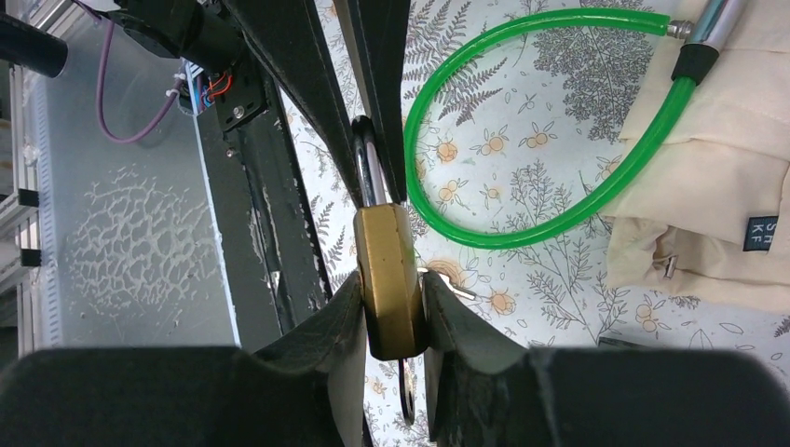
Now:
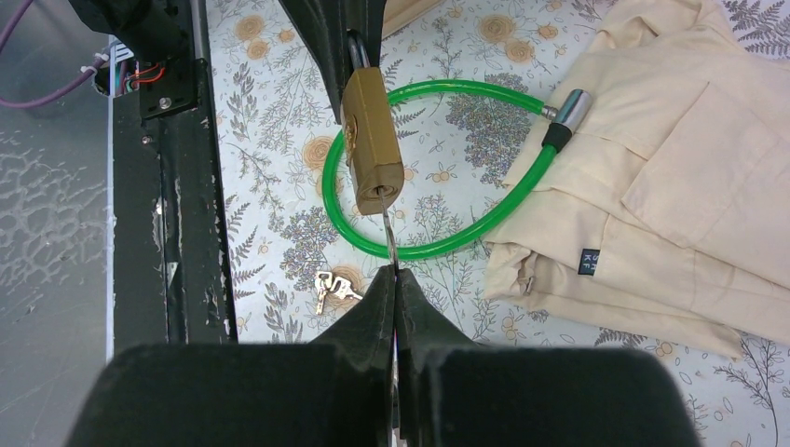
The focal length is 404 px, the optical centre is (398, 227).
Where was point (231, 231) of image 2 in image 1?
[321, 234]
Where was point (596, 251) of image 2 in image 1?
[772, 219]
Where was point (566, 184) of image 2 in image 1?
[715, 130]
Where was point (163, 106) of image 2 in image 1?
[238, 116]
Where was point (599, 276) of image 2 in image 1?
[779, 250]
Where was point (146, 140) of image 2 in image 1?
[230, 153]
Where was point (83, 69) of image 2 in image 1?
[168, 93]
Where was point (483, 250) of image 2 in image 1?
[601, 225]
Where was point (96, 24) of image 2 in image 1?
[160, 52]
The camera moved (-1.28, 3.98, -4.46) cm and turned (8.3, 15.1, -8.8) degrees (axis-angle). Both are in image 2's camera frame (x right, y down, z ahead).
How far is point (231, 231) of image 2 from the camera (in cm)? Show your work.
Match in image 1: (321, 234)
Lens distortion: small
Without the rotation = (321, 234) rotated by (-8.3, -15.1, 8.8) degrees = (196, 275)
Parallax in y = 275 − 231 = 44 px
Pixels from centre = 275 − 227 = 48 px
Depth = (focal length × move down − pixels from centre × move ahead) ÷ parallax = (404 × 3.98 − 48 × (-4.46)) ÷ 44 = (1607.92 − (-214.08)) ÷ 44 = 1822 ÷ 44 = 41.4 cm
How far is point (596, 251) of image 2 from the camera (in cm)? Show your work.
Match in image 1: (772, 219)
Lens distortion: small
Without the rotation = (772, 219) rotated by (-8.3, -15.1, 8.8) degrees = (608, 315)
Parallax in y = 315 − 251 = 64 px
Pixels from centre = 315 − 227 = 88 px
Depth = (focal length × move down − pixels from centre × move ahead) ÷ parallax = (404 × 3.98 − 88 × (-4.46)) ÷ 64 = (1607.92 − (-392.48)) ÷ 64 = 2000.4 ÷ 64 = 31.3 cm
